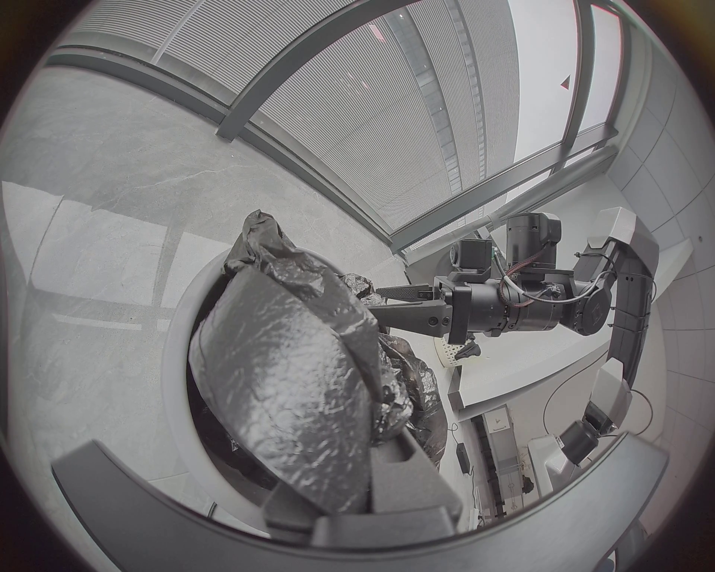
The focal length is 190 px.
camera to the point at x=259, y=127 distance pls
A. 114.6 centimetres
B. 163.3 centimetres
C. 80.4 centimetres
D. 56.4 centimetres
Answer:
D.
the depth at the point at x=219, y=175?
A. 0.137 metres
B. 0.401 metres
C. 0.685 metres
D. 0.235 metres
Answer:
B.
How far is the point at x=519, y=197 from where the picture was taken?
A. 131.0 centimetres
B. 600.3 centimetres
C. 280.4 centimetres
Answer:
A.
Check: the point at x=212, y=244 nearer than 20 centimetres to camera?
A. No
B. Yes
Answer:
A.
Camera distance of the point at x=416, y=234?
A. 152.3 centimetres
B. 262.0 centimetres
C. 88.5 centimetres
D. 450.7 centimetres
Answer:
A.
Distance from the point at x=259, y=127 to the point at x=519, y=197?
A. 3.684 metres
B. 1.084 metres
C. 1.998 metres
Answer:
C.
